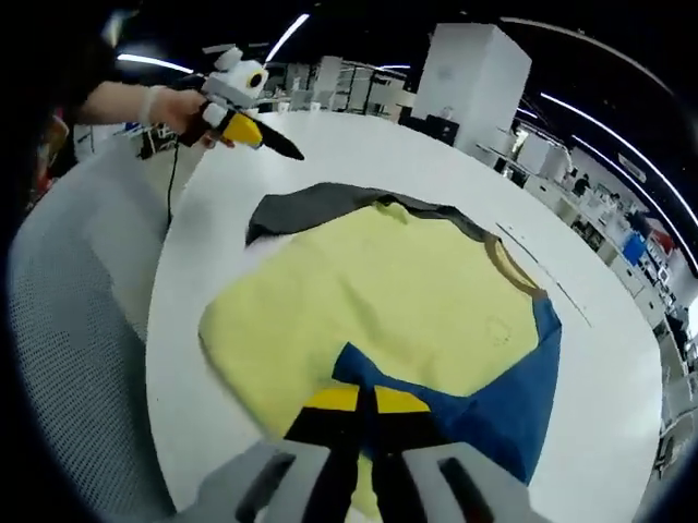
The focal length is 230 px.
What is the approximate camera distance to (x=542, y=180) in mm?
1514

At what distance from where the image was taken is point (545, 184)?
1.50 meters

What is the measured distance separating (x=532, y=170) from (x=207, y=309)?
2565 millimetres

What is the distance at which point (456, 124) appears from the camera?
6.556ft

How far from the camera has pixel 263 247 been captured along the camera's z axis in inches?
9.40

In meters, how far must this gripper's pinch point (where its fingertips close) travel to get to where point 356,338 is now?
0.05

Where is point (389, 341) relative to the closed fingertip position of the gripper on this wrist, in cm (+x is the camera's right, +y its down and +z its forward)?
(1.1, -0.4, 4.6)

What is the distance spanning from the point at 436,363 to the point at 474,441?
72 mm

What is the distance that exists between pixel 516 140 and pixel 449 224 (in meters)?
2.53

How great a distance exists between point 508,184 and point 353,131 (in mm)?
635

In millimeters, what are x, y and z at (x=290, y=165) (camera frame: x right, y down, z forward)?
(-149, -233, 425)

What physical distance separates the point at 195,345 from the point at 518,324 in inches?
12.43

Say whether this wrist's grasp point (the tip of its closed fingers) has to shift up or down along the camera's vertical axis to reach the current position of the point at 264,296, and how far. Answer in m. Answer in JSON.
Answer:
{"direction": "up", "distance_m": 0.040}

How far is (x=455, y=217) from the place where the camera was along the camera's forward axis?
353mm

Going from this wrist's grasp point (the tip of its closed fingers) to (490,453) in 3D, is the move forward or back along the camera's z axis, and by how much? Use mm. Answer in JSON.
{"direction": "back", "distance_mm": 21}

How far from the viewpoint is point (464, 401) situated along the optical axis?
13.6 centimetres

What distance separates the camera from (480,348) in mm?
180

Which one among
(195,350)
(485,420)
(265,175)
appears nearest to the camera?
(485,420)

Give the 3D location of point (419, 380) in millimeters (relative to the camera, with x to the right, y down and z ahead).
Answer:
(43, 77, 154)

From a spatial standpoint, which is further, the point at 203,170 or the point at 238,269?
the point at 203,170

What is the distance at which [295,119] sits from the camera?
3.019 ft

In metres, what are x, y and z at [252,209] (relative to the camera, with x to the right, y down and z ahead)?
(-0.155, -0.095, 0.290)

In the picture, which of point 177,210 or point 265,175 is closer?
point 177,210

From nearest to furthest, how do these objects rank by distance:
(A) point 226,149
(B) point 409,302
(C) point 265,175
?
(B) point 409,302
(C) point 265,175
(A) point 226,149

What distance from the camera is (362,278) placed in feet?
0.68

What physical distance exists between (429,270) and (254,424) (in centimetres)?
21.6
